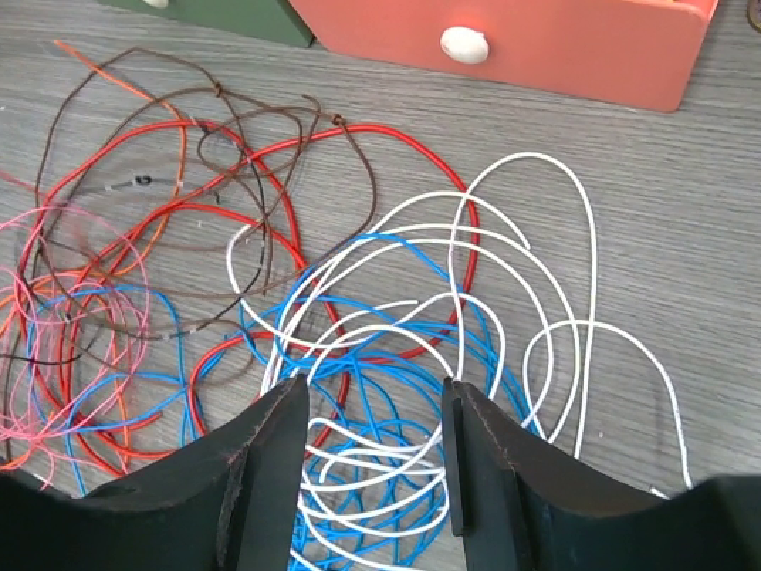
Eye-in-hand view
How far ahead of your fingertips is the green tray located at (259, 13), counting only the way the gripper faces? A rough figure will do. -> Roughly 0.23 metres
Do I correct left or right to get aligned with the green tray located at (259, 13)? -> Left
